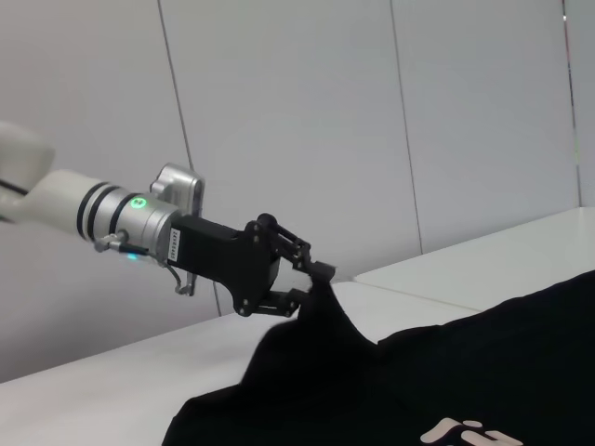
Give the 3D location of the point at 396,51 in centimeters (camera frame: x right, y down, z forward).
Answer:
(16.4, -30.5, 99.7)

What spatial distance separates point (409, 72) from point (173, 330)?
60.1cm

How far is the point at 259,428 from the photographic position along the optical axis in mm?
458

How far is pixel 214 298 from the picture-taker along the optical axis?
0.891m

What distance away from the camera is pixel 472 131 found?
3.545 feet

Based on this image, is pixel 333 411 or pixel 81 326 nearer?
pixel 333 411

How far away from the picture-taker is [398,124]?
101.2 centimetres

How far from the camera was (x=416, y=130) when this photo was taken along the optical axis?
102.9 centimetres

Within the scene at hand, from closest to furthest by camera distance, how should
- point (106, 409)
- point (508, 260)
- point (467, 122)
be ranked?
point (106, 409) → point (508, 260) → point (467, 122)

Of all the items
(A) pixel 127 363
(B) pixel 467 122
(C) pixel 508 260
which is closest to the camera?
(A) pixel 127 363

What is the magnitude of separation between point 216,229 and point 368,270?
20.56 inches

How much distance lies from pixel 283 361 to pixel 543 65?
902 millimetres

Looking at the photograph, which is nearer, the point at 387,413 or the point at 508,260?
the point at 387,413

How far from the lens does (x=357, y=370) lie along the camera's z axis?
0.538 m

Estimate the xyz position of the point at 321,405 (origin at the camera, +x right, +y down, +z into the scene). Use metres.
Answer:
(0.015, 0.154, 0.480)

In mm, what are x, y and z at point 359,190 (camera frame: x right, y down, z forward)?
(99, -59, 991)

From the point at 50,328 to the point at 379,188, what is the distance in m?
0.574

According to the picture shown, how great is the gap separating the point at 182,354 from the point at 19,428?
19.6 cm

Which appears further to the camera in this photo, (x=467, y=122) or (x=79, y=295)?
(x=467, y=122)

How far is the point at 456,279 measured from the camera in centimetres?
83.3

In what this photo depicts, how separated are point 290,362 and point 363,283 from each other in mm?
387

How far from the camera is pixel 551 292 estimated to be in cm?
69.5

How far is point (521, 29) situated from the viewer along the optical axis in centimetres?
110.3
